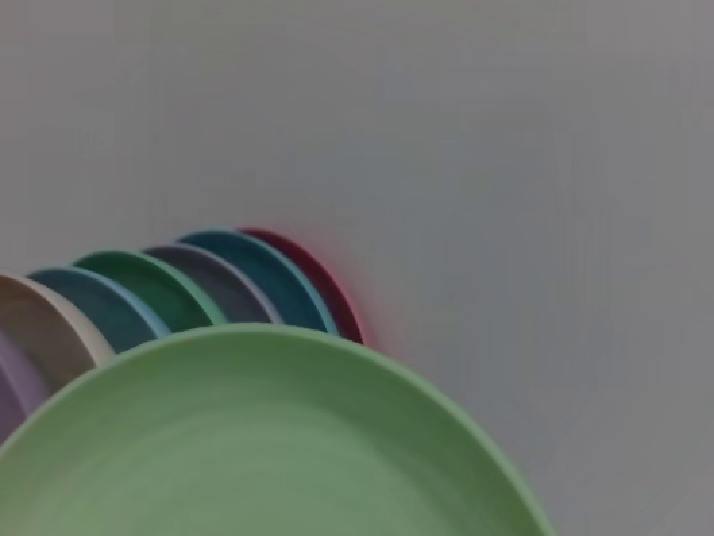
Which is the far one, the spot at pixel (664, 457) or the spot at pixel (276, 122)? spot at pixel (276, 122)
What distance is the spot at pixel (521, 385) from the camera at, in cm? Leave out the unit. 46.3
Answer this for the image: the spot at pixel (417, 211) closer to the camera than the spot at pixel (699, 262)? no
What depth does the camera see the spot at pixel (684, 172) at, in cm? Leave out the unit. 40.6
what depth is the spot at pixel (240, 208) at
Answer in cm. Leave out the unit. 55.0
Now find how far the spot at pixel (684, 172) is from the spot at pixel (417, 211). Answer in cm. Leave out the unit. 15.1
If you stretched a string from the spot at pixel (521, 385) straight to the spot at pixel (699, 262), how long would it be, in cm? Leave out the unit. 11.8
